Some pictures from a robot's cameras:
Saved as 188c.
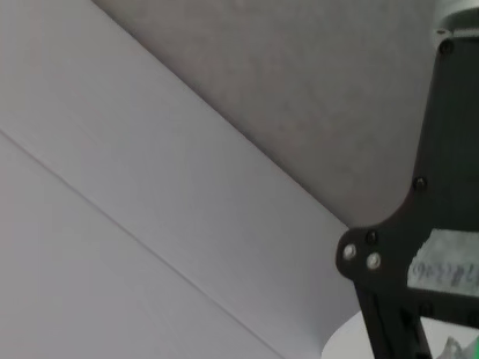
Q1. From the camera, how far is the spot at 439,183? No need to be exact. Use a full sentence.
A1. The spot at 439,183 appears at a camera distance of 201 mm.

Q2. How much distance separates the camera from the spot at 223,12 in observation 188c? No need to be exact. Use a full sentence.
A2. The spot at 223,12 in observation 188c appears at a camera distance of 920 mm.

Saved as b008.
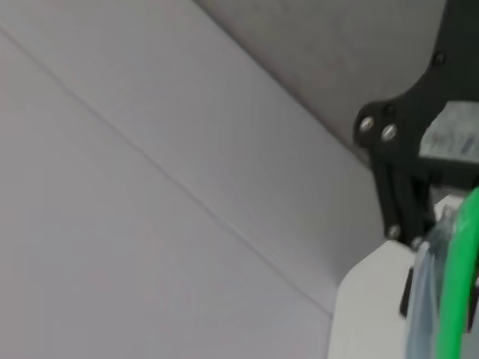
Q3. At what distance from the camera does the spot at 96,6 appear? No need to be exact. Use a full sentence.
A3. The spot at 96,6 has a depth from the camera of 774 mm.

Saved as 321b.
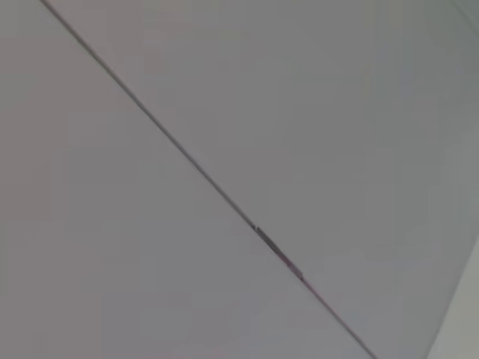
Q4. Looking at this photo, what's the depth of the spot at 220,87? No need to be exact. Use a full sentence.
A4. The spot at 220,87 appears at a camera distance of 494 mm.

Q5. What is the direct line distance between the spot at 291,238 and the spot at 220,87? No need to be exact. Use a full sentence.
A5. From the spot at 291,238 to the spot at 220,87 it is 116 mm.

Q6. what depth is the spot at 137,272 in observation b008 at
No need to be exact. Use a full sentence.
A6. Relative to the camera, the spot at 137,272 in observation b008 sits at a depth of 582 mm.

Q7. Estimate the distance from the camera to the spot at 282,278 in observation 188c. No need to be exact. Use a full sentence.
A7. From where the picture was taken, the spot at 282,278 in observation 188c is about 800 mm away.

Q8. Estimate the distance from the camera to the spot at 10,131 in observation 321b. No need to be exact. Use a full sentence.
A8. In camera coordinates, the spot at 10,131 in observation 321b has a depth of 383 mm.

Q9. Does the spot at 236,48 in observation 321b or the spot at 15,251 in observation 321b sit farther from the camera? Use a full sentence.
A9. Comparing how far the spot at 236,48 in observation 321b and the spot at 15,251 in observation 321b are from the camera, the farther is the spot at 236,48 in observation 321b.

